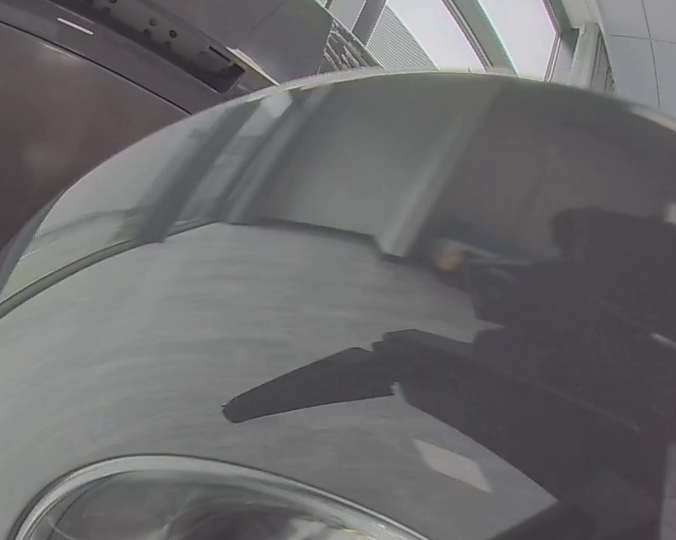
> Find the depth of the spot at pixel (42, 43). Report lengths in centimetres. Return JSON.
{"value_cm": 15.5}
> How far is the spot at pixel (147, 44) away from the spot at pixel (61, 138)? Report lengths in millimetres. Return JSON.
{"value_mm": 69}
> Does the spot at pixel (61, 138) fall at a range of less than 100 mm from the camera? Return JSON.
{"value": false}
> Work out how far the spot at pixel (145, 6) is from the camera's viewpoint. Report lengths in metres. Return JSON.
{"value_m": 0.180}
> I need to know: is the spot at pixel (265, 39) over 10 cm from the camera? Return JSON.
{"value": true}
